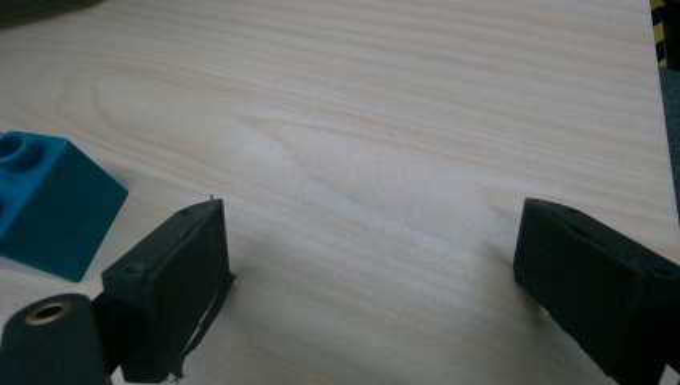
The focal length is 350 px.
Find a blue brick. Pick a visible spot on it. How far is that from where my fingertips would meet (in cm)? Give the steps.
Where the fingertips would meet: pixel (367, 212), depth ~ 11.2 cm
Blue brick: pixel (48, 206), depth ~ 8.8 cm
Forward = object depth - fingertip depth = 8.8 - 11.2 = -2.4 cm
Right of the fingertips ~ -8.3 cm
Down from the fingertips ~ -0.3 cm
Straight-line distance = sqrt(forward**2 + right**2 + down**2) = sqrt((-2.4)**2 + (-8.3)**2 + (-0.3)**2) = 8.6 cm
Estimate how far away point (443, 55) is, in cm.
14.5
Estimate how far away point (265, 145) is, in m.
0.125
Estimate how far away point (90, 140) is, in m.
0.128
